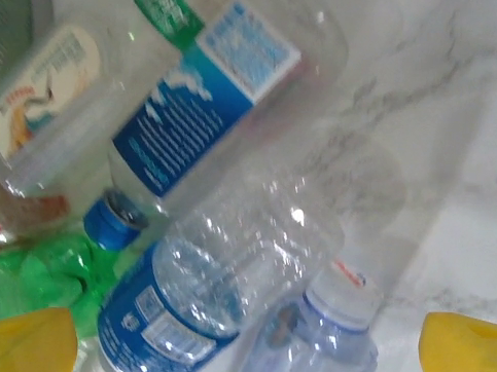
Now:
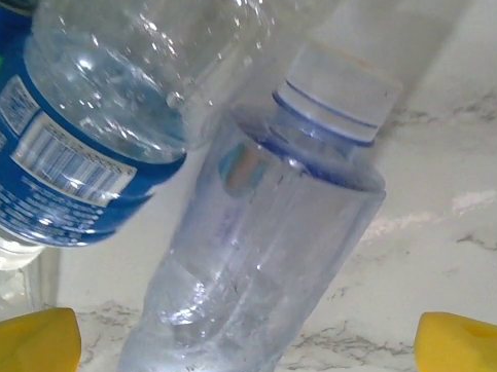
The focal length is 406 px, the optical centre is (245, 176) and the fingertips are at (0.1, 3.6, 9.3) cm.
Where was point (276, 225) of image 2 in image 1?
out of view
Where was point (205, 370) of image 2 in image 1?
out of view
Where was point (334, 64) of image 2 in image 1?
[340, 285]
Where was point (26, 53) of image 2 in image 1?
[155, 272]
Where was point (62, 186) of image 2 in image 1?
[170, 353]
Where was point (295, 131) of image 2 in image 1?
[316, 322]
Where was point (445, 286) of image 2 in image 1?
out of view
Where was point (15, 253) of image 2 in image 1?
out of view
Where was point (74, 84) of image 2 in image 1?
[186, 295]
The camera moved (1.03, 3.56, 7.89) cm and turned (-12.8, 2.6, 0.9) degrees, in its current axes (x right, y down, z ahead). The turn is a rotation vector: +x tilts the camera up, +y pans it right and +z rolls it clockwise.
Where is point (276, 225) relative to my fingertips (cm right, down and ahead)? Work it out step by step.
Same point in image 1: out of view, so can't triangulate
Depth ≈ 11.5 cm
Right of the camera = (x - centre x) * depth / focal length = (276 - 245) * 11.5 / 406 = 0.9 cm
Down from the camera = (y - centre y) * depth / focal length = (225 - 176) * 11.5 / 406 = 1.4 cm
Offset = (right, down, depth) - fingertips = (0.9, 1.4, 11.5) - (0.1, 3.6, 9.3) = (0.8, -2.2, 2.2) cm
Would closing now pinch that exact spot? no
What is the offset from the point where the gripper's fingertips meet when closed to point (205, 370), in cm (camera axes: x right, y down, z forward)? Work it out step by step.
Same point in image 1: out of view, so can't triangulate
Depth ≈ 13.9 cm
Right of the camera = (x - centre x) * depth / focal length = (205 - 245) * 13.9 / 406 = -1.4 cm
Down from the camera = (y - centre y) * depth / focal length = (370 - 176) * 13.9 / 406 = 6.6 cm
Offset = (right, down, depth) - fingertips = (-1.4, 6.6, 13.9) - (0.1, 3.6, 9.3) = (-1.5, 3.0, 4.6) cm
Would closing now pinch that exact spot? no
